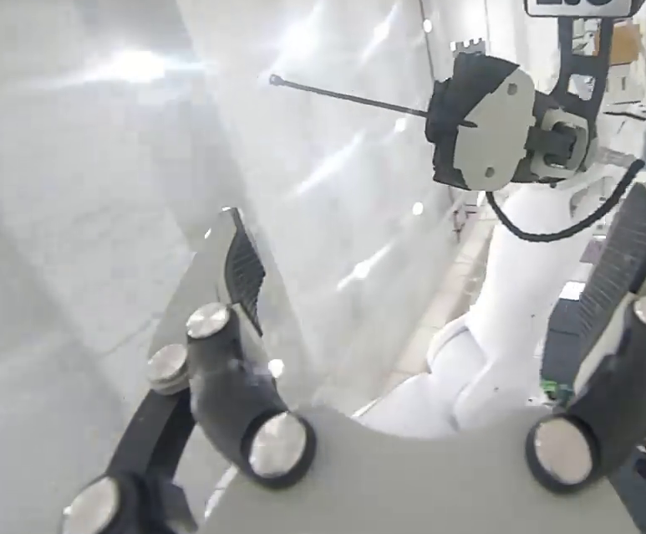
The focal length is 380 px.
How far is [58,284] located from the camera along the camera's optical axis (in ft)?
14.663

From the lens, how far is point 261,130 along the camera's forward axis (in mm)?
4969

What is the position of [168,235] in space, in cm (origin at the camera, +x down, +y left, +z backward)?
(-44.4, 167.6, -491.9)

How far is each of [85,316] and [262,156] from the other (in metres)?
2.370

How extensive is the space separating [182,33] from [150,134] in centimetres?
125.7

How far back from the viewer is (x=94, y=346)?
473.9cm

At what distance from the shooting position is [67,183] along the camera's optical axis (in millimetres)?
4297

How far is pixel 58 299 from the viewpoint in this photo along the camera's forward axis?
449.9cm

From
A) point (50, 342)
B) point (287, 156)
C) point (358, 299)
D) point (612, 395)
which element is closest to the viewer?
point (612, 395)

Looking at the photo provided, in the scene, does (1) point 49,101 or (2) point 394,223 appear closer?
(1) point 49,101

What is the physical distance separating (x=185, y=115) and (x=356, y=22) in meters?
3.244

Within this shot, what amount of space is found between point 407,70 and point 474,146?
24.917ft

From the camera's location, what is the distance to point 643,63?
162.0 centimetres

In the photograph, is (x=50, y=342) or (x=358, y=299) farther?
(x=358, y=299)

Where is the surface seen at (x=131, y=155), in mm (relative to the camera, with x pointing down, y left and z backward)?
(-1273, 1979, -4535)

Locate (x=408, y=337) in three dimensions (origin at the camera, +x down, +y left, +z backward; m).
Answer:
(1.274, -1.657, -7.259)

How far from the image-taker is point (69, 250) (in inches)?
175.28

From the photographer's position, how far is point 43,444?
15.259 feet

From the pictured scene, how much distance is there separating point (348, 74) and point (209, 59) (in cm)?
219.0

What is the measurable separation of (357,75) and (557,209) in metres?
6.388

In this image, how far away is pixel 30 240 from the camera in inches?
168.28

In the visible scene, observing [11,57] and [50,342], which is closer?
[11,57]

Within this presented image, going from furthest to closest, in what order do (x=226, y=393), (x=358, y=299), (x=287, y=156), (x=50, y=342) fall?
(x=358, y=299)
(x=287, y=156)
(x=50, y=342)
(x=226, y=393)
